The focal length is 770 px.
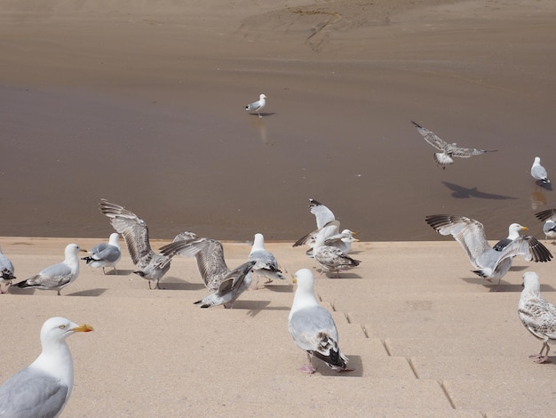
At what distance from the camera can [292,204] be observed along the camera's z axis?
516 inches

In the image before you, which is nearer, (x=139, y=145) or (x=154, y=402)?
(x=154, y=402)

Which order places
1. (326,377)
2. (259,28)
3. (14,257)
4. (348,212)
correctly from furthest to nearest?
(259,28)
(348,212)
(14,257)
(326,377)

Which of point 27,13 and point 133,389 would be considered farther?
point 27,13

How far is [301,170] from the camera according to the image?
46.3 feet

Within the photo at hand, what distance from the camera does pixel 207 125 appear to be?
1588cm

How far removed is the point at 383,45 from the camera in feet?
71.1

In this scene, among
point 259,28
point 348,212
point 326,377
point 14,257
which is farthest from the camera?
point 259,28

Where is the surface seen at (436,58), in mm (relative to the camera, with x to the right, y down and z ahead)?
(4183, -3972, 20359)

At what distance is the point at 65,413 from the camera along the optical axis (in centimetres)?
411

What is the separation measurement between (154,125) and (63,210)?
12.3 ft

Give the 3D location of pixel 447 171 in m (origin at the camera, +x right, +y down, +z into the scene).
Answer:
(3.20, -0.71, 14.61)

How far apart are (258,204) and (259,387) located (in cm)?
852

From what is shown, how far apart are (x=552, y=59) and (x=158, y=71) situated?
33.4 feet

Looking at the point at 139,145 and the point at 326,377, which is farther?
the point at 139,145

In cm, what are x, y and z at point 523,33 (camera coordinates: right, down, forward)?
(700, -500, 2198)

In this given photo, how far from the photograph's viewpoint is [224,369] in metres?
5.03

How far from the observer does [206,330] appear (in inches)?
245

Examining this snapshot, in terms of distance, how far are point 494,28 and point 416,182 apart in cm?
1042

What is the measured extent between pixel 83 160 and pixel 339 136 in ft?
16.5

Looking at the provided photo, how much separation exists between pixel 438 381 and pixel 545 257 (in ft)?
13.1

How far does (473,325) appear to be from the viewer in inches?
250

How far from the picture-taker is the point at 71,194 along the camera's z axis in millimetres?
13188
